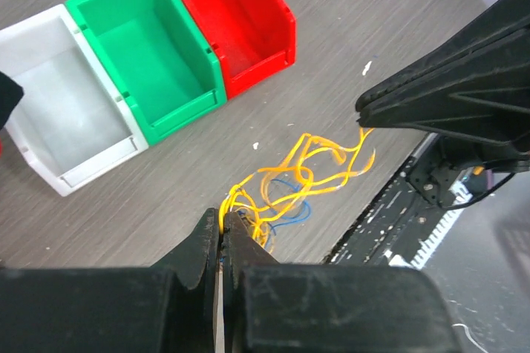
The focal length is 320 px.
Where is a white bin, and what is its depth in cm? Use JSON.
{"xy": [73, 128], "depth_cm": 41.9}
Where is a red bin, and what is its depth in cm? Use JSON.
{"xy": [245, 24], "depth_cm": 48.0}
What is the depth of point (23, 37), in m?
0.35
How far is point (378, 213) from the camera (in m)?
0.51
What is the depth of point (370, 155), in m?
0.51
